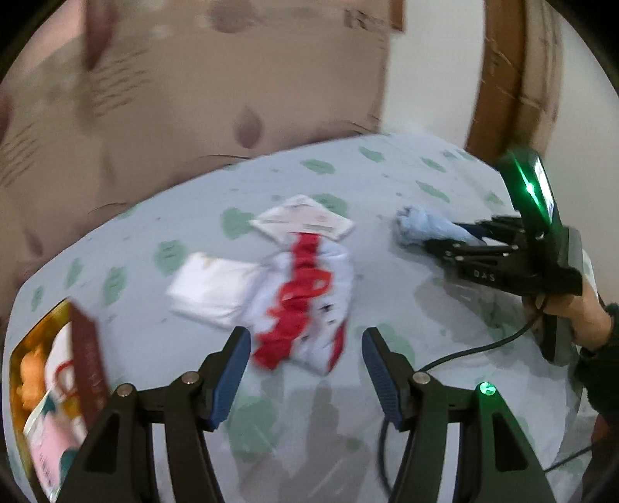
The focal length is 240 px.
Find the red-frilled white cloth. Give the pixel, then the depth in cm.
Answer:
[305, 297], 18.6 cm

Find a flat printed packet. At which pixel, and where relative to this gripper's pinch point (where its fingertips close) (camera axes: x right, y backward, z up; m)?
(305, 222), offset (0.000, -0.147, 0.087)

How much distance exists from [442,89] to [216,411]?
84.9 cm

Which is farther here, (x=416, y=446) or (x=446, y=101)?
(x=446, y=101)

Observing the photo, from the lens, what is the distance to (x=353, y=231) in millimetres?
270

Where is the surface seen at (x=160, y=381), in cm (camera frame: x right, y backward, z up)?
(-12.4, -15.9, -9.9)

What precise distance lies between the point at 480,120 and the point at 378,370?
110.4 centimetres

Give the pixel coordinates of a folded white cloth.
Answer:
(213,289)

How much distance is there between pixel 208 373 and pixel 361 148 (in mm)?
483

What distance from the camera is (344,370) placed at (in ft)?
0.552

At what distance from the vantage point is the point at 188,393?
6.5cm

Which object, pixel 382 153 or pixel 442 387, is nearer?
pixel 442 387

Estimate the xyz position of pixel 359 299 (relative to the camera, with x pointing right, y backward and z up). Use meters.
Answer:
(0.049, -0.210, -0.030)

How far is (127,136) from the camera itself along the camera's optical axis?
0.825 feet

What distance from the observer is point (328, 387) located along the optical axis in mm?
160

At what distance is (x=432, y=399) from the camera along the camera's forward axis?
0.061 metres

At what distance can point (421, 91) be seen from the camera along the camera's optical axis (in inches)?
18.16

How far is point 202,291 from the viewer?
7.77 inches

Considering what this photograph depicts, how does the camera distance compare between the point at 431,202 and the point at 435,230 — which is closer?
the point at 435,230

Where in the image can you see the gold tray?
[15,370]

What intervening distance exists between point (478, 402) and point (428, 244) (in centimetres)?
20.4
